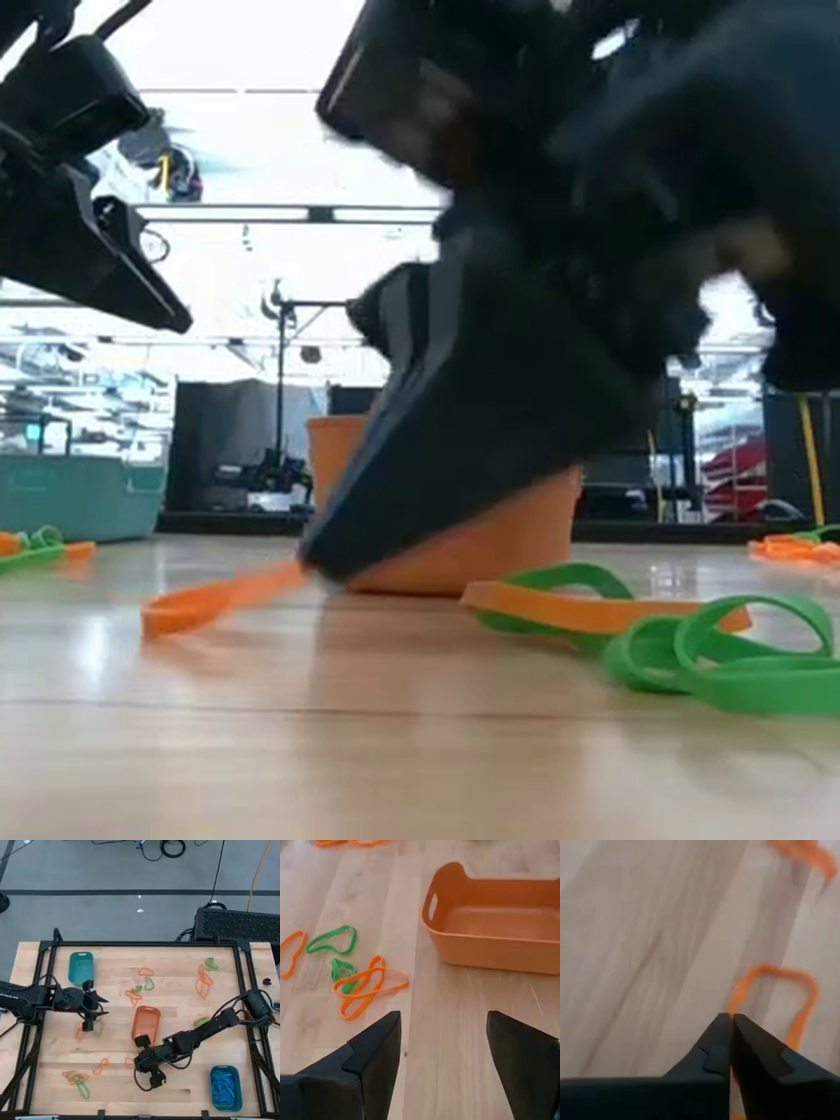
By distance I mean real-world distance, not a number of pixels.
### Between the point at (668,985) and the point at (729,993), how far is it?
0.033 m

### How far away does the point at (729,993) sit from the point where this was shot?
0.135 m

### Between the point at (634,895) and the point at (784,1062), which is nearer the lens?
the point at (784,1062)

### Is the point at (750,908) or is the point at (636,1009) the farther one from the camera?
the point at (750,908)

